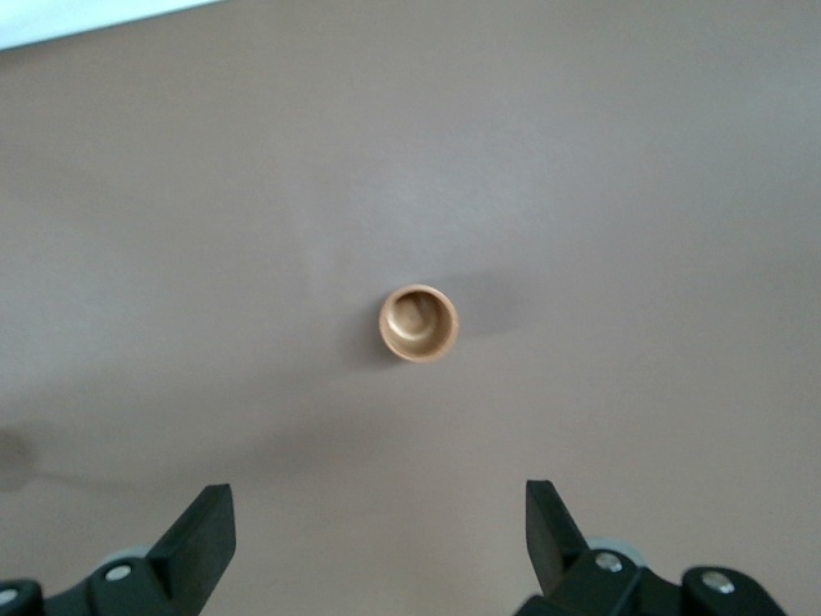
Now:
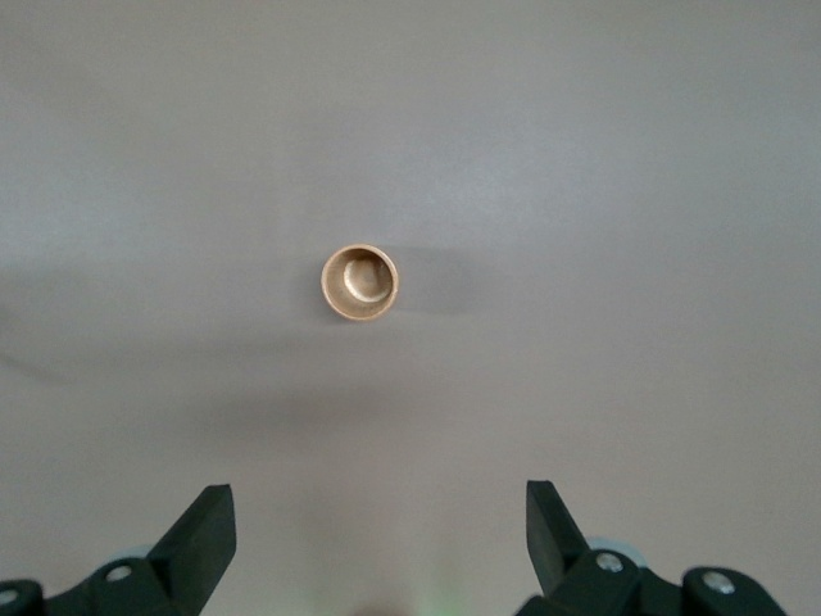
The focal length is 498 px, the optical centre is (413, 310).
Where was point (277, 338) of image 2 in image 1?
[333, 394]
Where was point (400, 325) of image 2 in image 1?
[452, 354]
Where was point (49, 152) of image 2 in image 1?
[68, 259]
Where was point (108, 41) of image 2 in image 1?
[109, 139]
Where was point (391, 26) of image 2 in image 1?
[384, 69]
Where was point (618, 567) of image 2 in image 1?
on the gripper
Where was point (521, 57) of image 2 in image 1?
[513, 74]
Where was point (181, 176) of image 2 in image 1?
[206, 255]
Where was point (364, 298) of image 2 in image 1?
[414, 336]
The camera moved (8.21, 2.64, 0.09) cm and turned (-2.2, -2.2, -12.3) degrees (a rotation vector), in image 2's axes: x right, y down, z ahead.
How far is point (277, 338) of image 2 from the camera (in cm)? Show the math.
Same point in image 1: (333, 394)
Lens distortion: small
Corrected for the turn = (333, 394) rotated by (2.2, 2.2, 12.3) degrees = (339, 357)
Parallax in x = 339 - 277 = 62 px
Pixels from centre = 339 - 413 = -74 px
Depth = (focal length × move right - pixels from centre × move ahead) / parallax = (498 × 8.21 - (-74) × 0.09) / 62 = (4088.58 - (-6.66)) / 62 = 4095.24 / 62 = 66.1 cm
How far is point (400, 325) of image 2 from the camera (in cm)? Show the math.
Same point in image 1: (452, 354)
Lens distortion: small
Corrected for the turn = (452, 354) rotated by (2.2, 2.2, 12.3) degrees = (463, 344)
Parallax in x = 463 - 400 = 63 px
Pixels from centre = 463 - 413 = 50 px
Depth = (focal length × move right - pixels from centre × move ahead) / parallax = (498 × 8.21 - 50 × 0.09) / 63 = (4088.58 - 4.5) / 63 = 4084.08 / 63 = 64.8 cm
